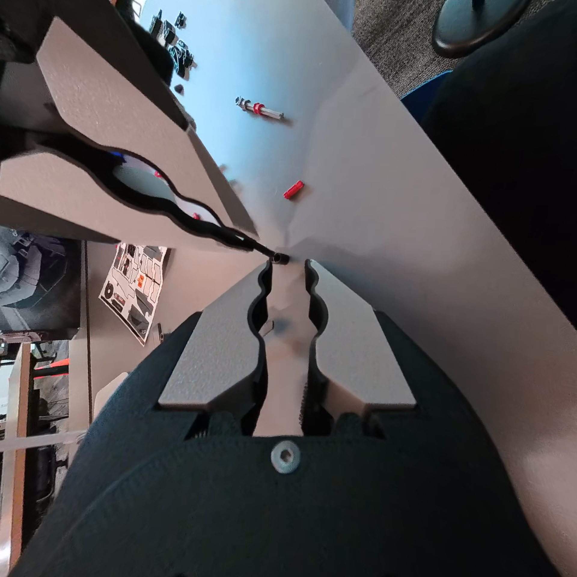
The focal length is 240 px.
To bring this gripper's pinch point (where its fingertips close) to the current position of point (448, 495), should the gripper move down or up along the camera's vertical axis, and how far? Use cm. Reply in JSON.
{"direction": "down", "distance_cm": 5.3}

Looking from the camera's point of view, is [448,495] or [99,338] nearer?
[448,495]

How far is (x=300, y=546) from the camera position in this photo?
0.127ft

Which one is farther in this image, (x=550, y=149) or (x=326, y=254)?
(x=550, y=149)

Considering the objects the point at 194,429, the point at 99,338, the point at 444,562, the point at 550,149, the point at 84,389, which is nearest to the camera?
the point at 444,562

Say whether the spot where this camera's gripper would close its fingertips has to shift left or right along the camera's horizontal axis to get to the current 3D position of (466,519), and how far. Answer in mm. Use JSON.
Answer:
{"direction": "right", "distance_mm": 30}

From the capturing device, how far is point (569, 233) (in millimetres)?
173

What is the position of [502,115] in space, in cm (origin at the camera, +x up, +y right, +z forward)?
(16.0, 19.8, 22.4)

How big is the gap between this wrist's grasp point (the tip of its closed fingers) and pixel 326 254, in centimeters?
2.4

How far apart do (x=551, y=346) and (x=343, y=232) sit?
99 millimetres

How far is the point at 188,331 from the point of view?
0.085m

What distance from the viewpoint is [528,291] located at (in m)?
0.091

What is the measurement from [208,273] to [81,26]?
0.168 metres

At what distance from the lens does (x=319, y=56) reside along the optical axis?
0.536ft

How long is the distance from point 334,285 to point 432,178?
0.229 ft

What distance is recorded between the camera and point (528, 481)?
87 mm

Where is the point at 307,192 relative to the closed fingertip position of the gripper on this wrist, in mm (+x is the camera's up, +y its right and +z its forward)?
(49, 13, 9)

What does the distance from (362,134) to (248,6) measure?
20.1cm

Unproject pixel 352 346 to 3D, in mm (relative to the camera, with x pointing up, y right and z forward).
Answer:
(-19, 21, 79)

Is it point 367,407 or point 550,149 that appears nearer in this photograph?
point 367,407

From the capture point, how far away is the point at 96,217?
104 mm

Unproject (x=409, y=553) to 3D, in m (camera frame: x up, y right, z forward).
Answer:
(-0.042, 0.019, 0.038)

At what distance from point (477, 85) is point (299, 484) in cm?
37.5

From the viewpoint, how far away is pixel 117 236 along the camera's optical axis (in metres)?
0.111

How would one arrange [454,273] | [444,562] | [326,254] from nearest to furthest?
[444,562]
[454,273]
[326,254]

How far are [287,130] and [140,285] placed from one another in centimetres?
25.9

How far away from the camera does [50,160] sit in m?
0.088
